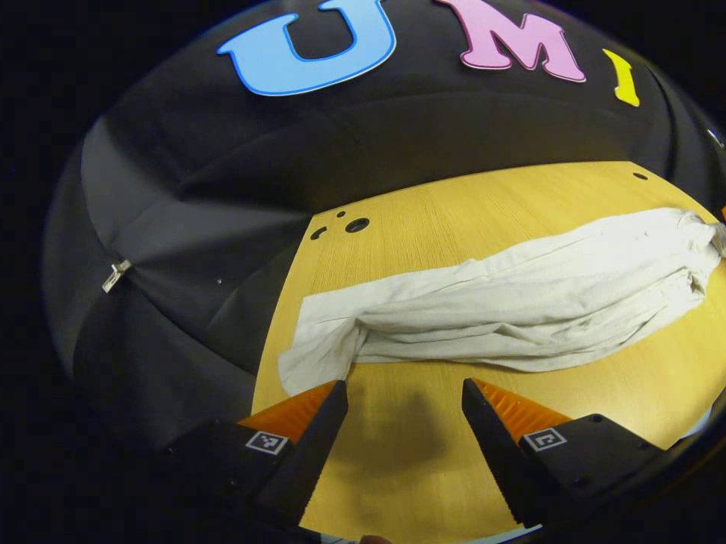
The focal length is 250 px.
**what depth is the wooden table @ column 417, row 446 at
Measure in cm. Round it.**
The wooden table @ column 417, row 446 has a depth from the camera of 15 cm.

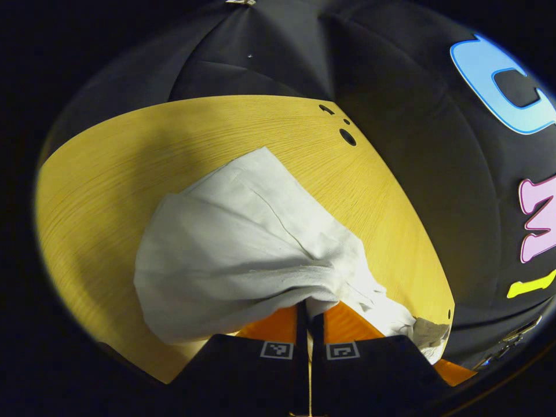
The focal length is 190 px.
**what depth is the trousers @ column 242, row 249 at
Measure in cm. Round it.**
The trousers @ column 242, row 249 has a depth from the camera of 13 cm.

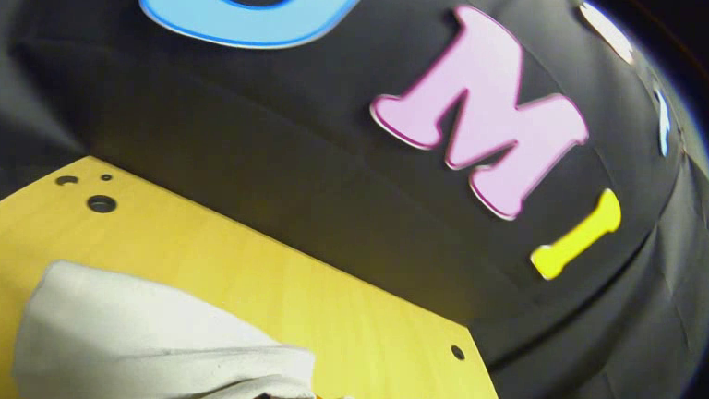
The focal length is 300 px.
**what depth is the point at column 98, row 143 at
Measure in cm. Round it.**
The point at column 98, row 143 has a depth from the camera of 43 cm.

